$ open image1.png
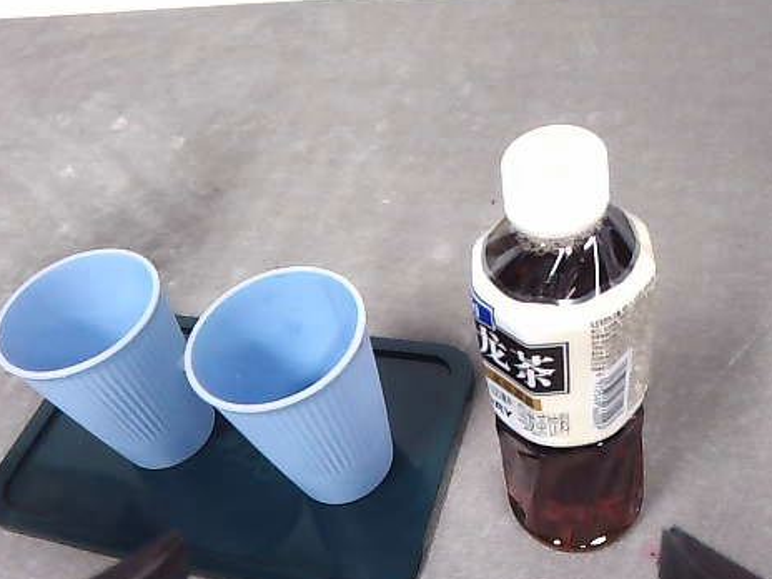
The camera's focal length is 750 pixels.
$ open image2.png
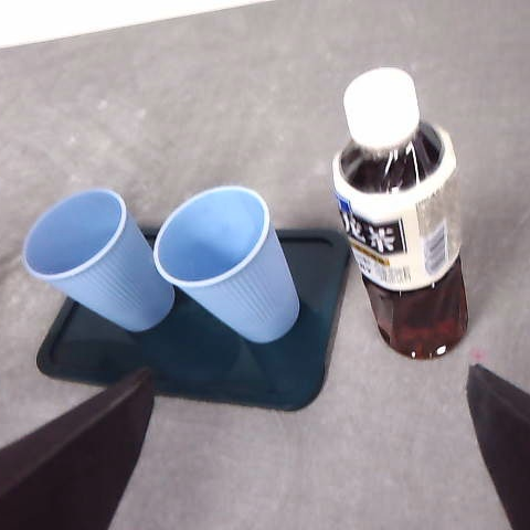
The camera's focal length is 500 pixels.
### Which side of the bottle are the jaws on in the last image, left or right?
left

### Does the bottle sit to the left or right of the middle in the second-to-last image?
right

